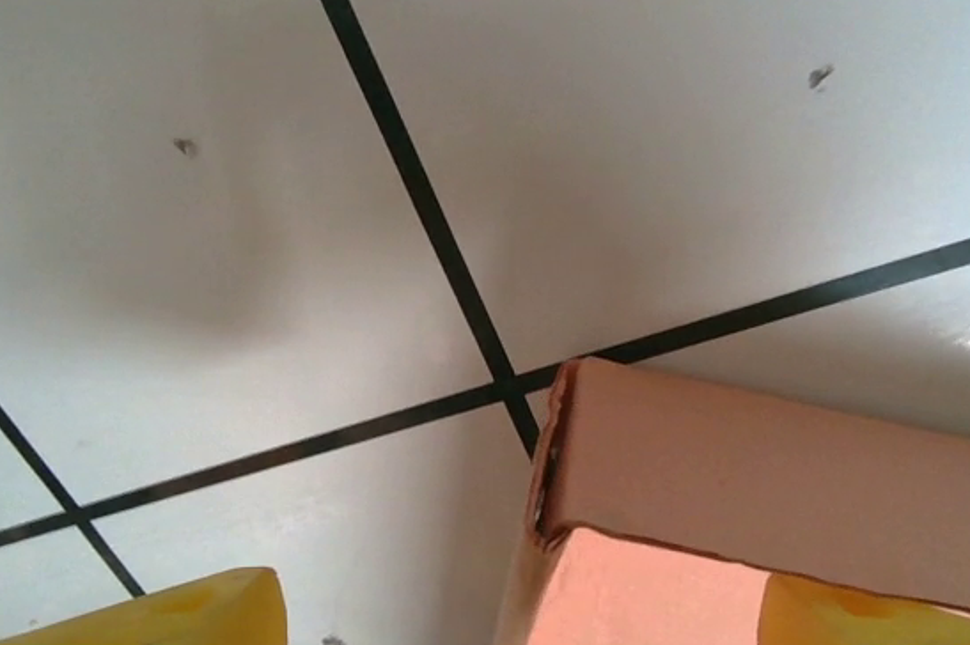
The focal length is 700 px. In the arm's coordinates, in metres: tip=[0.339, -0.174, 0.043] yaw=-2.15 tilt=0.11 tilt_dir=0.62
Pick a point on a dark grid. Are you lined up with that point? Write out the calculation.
Dark grid: at (508, 388)
Where the gripper would land: (540, 458)
Offset right in the image: about -0.007 m
Offset up in the image: about 0.014 m
Image right, in the arm's axes = (cos(yaw), sin(yaw)) = (cos(-2.15), sin(-2.15)) = (-0.547, -0.837)
Image up, in the arm's axes = (-sin(yaw), cos(yaw)) = (0.837, -0.547)
Move = offset right * image right + offset up * image up = -0.007 * (-0.547, -0.837) + 0.014 * (0.837, -0.547) = (0.016, -0.002) m
Goal = tip + move = (0.339, -0.174) + (0.016, -0.002) = (0.355, -0.176) m
Distance to move = sqrt(0.016^2 + (-0.002)^2) = 0.016 m
Lined up (within 0.02 m)? 0.016 < 0.02, so yes
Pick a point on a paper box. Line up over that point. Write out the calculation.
Paper box: at (665, 474)
Where the gripper would land: (540, 458)
Offset right in the image: about 0.018 m
Offset up in the image: about 0.018 m, after correcting for the viewing angle (in raw pixels, the point is below the landing spot)
Image right, in the arm's axes = (cos(yaw), sin(yaw)) = (cos(-2.15), sin(-2.15)) = (-0.547, -0.837)
Image up, in the arm's axes = (-sin(yaw), cos(yaw)) = (0.837, -0.547)
Move = offset right * image right + offset up * image up = 0.018 * (-0.547, -0.837) + 0.018 * (0.837, -0.547) = (0.005, -0.025) m
Goal = tip + move = (0.339, -0.174) + (0.005, -0.025) = (0.344, -0.199) m
Distance to move = sqrt(0.005^2 + (-0.025)^2) = 0.025 m
Lined up already (within 0.02 m)? 0.025 >= 0.02, so no
